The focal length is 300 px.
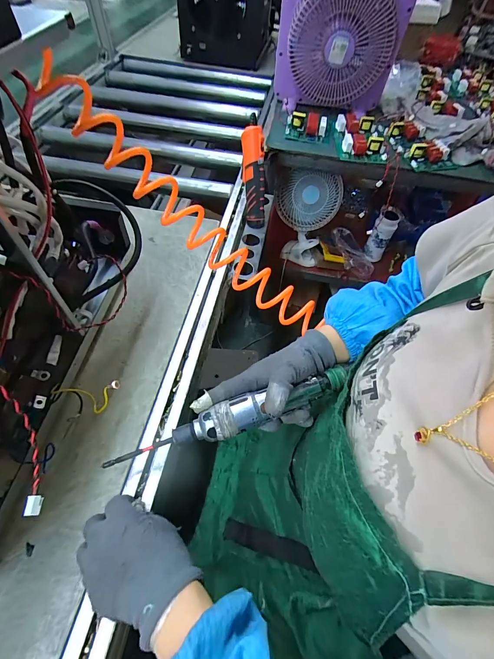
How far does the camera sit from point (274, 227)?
1.096 meters

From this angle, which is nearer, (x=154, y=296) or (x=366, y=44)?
(x=154, y=296)

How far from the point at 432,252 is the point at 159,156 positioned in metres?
0.785

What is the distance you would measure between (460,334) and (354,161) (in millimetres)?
721

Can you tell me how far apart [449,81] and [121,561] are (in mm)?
1504

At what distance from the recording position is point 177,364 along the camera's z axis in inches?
18.81

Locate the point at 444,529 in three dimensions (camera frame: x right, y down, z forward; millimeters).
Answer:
(110, 112, 170)

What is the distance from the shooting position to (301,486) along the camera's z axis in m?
0.369

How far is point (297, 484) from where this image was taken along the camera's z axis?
1.231ft

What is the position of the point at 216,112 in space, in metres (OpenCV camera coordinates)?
(-0.099, -0.701, 0.982)

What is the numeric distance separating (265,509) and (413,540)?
275 mm

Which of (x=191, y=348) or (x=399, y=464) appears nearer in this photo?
(x=399, y=464)

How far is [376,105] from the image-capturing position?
2.953 ft

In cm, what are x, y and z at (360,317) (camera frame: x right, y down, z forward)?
(14.1, -1.5, 37.8)

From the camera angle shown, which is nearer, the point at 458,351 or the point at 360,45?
the point at 458,351

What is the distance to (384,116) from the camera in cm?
85.0

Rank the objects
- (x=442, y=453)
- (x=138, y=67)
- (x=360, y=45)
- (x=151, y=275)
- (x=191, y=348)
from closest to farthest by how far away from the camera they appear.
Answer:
(x=442, y=453)
(x=191, y=348)
(x=151, y=275)
(x=360, y=45)
(x=138, y=67)

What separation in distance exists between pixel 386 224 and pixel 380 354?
3.008ft

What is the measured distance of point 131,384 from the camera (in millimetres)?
448

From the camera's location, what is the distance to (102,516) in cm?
31.2

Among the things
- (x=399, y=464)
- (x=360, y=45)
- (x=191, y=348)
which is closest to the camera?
(x=399, y=464)

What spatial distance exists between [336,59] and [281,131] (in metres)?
0.217

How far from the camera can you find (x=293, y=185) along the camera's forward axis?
94.4cm
